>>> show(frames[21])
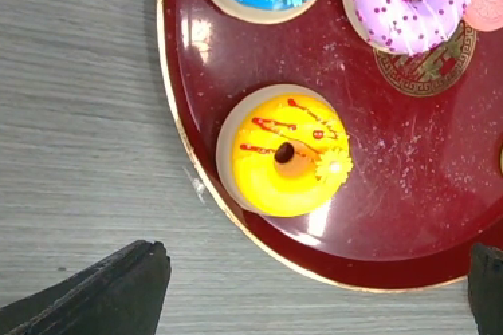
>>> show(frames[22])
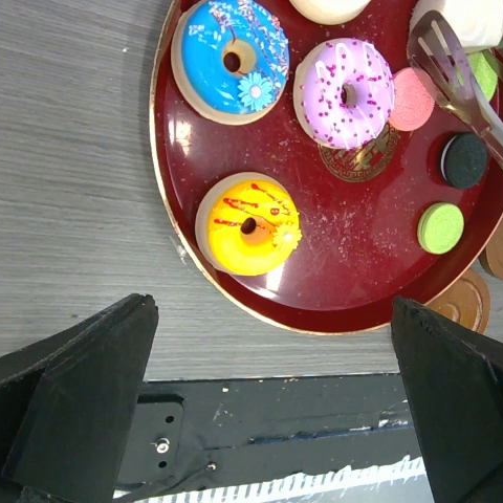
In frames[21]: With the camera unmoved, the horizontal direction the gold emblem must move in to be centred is left.
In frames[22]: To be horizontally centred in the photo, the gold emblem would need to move left.
